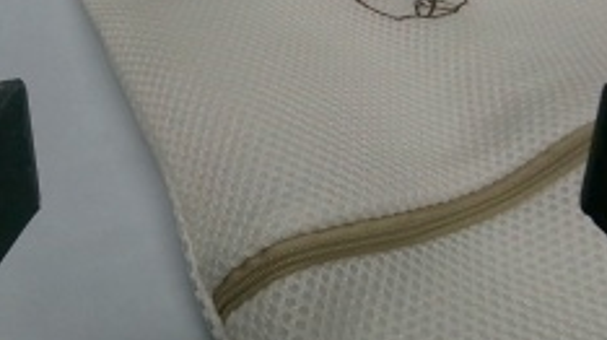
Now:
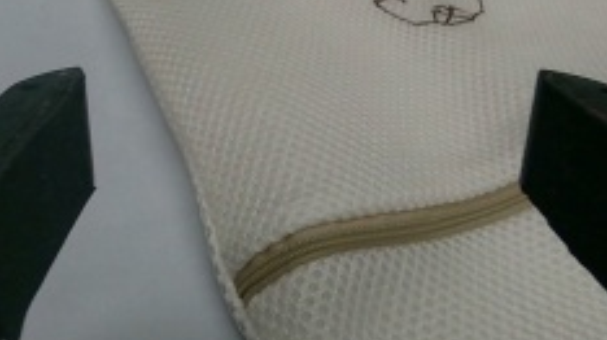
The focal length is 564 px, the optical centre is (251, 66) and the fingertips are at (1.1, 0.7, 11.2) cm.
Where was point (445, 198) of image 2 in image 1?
[428, 200]
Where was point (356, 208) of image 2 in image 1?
[334, 217]
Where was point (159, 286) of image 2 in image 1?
[136, 306]
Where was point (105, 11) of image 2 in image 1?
[81, 21]
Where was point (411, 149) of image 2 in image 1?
[392, 150]
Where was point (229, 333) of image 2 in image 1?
out of view
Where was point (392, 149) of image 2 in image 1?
[373, 151]
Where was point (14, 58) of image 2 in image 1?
out of view
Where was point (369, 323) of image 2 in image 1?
[350, 335]
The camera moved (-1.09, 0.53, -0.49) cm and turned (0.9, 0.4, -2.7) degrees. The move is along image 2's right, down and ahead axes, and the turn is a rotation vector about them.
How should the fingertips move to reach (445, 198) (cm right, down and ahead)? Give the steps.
In image 1: (428, 200)
Lens distortion: small
Without the rotation = (428, 200) rotated by (-0.9, -0.4, 2.7) degrees = (418, 217)
Disparity in x = 418 - 445 = -27 px
Pixels from centre = 418 - 251 = 167 px
Depth = (focal length × move right - pixels from centre × move ahead) / disparity = (564 × (-1.09) - 167 × (-0.49)) / (-27) = (-614.76 - (-81.83)) / (-27) = -532.93 / (-27) = 19.7 cm
Right of the camera = (x - centre x) × depth / focal length = (445 - 251) × 19.7 / 564 = 6.8 cm
Down from the camera = (y - centre y) × depth / focal length = (198 - 66) × 19.7 / 564 = 4.6 cm
Offset = (right, down, depth) - fingertips = (6.8, 4.6, 19.7) - (1.1, 0.7, 11.2) = (5.7, 3.9, 8.5) cm
Is that point where the fingertips would close? no
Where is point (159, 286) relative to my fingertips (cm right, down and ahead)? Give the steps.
In image 1: (136, 306)
Lens distortion: small
Without the rotation = (136, 306) rotated by (-0.9, -0.4, 2.7) degrees = (120, 311)
Disparity in x = 120 - 159 = -39 px
Pixels from centre = 120 - 251 = -131 px
Depth = (focal length × move right - pixels from centre × move ahead) / disparity = (564 × (-1.09) - (-131) × (-0.49)) / (-39) = (-614.76 - 64.19) / (-39) = -678.95 / (-39) = 17.4 cm
Right of the camera = (x - centre x) × depth / focal length = (159 - 251) × 17.4 / 564 = -2.8 cm
Down from the camera = (y - centre y) × depth / focal length = (286 - 66) × 17.4 / 564 = 6.8 cm
Offset = (right, down, depth) - fingertips = (-2.8, 6.8, 17.4) - (1.1, 0.7, 11.2) = (-3.9, 6.1, 6.2) cm
Is that point where the fingertips would close? no
